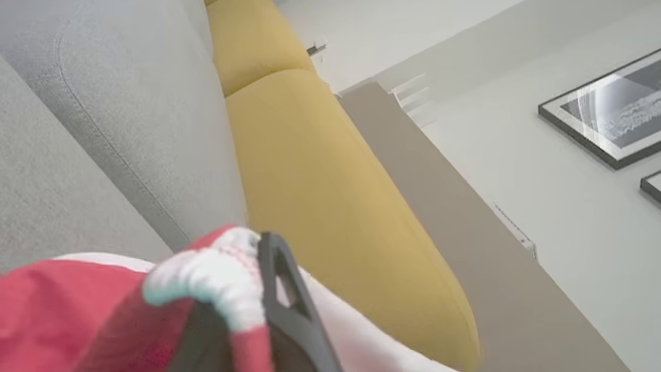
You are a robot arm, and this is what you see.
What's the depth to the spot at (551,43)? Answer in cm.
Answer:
Around 217.5 cm.
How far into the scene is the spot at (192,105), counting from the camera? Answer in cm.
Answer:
Around 83.1 cm.
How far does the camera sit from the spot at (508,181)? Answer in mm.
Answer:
Around 1723 mm.
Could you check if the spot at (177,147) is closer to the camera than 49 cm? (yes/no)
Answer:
No.
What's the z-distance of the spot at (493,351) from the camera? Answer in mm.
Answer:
Around 1002 mm.
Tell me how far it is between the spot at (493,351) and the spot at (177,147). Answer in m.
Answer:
Around 0.762 m.
